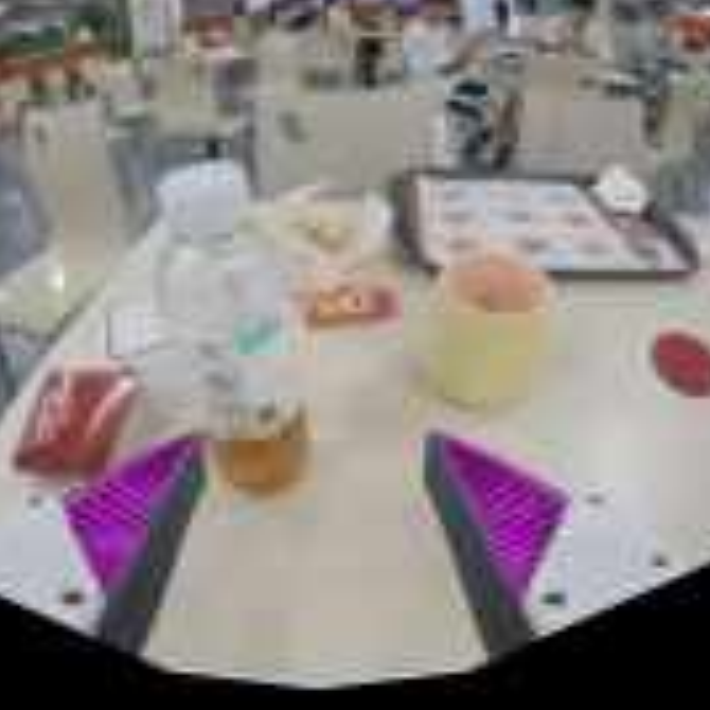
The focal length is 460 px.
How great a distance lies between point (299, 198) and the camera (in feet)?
1.55

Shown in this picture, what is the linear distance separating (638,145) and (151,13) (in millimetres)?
7350

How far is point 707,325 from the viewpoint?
1.320 feet

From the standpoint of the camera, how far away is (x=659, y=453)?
11.82 inches

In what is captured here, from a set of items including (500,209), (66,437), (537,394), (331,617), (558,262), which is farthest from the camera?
(500,209)

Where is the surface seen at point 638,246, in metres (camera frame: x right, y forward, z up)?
(0.381, 0.519, 0.124)

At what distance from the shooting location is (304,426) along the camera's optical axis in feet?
0.96

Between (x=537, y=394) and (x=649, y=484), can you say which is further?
(x=537, y=394)

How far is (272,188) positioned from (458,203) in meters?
0.40

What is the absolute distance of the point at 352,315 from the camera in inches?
17.20

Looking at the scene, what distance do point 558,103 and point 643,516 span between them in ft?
2.60

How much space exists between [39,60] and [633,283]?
24.267 ft

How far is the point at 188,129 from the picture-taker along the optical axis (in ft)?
6.34

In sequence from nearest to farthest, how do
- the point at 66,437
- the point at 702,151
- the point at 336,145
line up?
the point at 66,437
the point at 336,145
the point at 702,151

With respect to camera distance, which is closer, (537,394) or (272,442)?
(272,442)

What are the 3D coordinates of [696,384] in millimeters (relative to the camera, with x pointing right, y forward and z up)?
(322, 346, -46)

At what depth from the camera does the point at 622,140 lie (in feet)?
2.61

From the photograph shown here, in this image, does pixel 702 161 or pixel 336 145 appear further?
pixel 702 161

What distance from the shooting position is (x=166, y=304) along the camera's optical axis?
20.4 centimetres

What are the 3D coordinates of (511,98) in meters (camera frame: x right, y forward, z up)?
(0.867, 2.088, 1.317)

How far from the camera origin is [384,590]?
0.25 metres

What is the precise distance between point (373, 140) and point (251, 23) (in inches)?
233.04

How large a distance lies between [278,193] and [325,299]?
1.605 ft
